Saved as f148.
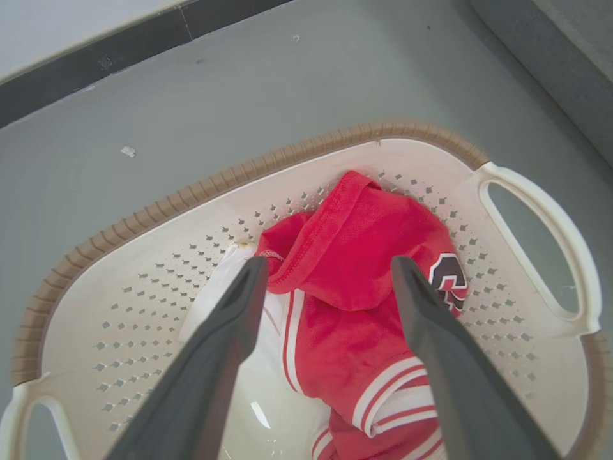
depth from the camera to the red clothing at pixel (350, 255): 23.1 cm
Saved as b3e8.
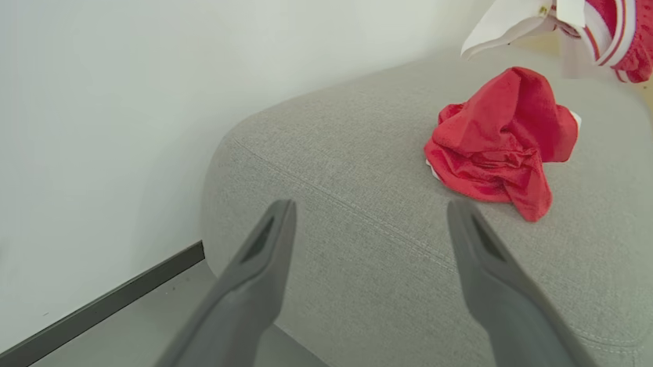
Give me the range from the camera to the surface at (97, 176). 52.7 cm
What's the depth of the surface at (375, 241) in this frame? 38.6 cm
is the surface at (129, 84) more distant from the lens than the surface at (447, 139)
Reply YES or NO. YES
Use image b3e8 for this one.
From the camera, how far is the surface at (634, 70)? 25.8 cm
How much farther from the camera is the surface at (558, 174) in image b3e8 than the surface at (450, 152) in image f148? 23.7 cm
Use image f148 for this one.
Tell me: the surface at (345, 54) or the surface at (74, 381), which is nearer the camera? the surface at (74, 381)
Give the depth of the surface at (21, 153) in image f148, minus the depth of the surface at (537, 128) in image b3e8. 5.3 cm
